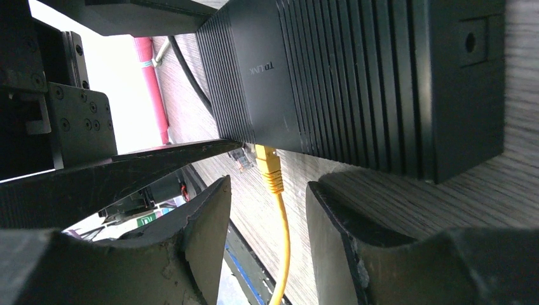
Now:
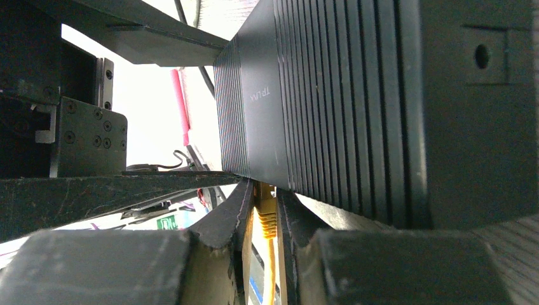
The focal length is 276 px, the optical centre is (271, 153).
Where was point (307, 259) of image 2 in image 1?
on the gripper
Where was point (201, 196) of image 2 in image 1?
[185, 194]
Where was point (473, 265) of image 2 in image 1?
on the gripper
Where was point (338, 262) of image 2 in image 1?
on the gripper
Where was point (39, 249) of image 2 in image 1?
on the gripper
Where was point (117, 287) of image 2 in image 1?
on the gripper
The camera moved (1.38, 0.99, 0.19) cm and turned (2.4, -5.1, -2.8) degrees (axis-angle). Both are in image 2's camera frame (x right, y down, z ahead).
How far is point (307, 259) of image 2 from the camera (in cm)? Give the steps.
Match in image 1: it moves with the camera, so can't triangulate
Estimated depth ≈ 4.4 cm
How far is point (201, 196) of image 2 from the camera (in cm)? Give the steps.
Match in image 1: (185, 194)
Lens distortion: small
With the camera's turn undone = (185, 194) rotated by (-2.4, 5.1, 2.8) degrees = (209, 201)
Parallax in x = 209 − 201 = 8 px, too small to triangulate
Estimated depth ≈ 51.2 cm
